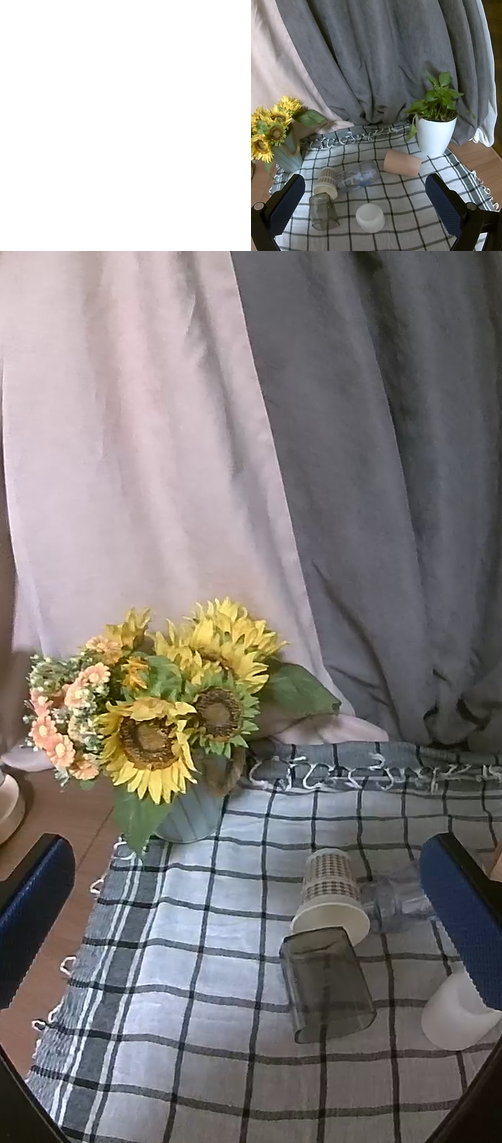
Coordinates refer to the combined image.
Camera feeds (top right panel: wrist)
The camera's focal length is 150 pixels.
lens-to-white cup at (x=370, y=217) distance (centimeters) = 27.5
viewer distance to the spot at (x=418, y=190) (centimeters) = 38.0
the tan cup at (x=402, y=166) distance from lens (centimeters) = 40.5
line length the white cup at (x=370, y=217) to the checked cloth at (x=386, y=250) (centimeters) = 9.9
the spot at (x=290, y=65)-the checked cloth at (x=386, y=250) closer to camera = checked cloth at (x=386, y=250)
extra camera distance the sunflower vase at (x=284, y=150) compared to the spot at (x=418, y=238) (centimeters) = 15.7
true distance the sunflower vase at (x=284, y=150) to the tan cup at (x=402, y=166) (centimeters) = 38.4
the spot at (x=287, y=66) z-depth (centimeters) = 42.3
